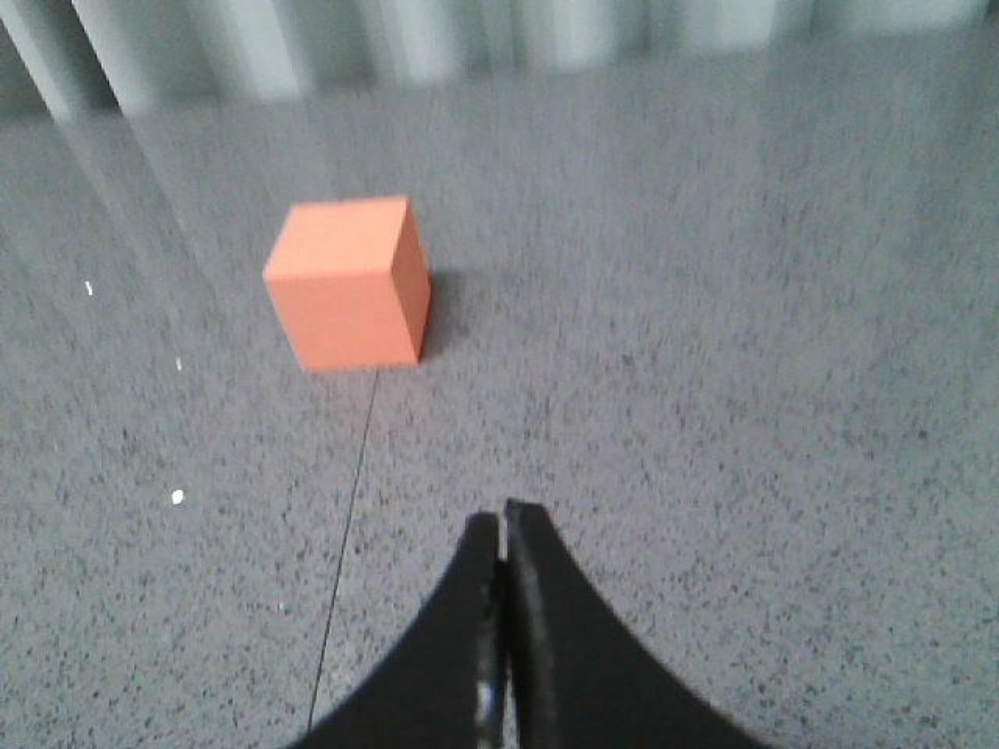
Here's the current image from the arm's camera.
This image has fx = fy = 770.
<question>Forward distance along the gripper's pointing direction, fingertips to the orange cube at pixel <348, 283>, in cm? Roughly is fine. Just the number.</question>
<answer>24</answer>
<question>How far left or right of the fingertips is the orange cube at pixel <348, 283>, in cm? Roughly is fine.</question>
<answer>7 to the left</answer>
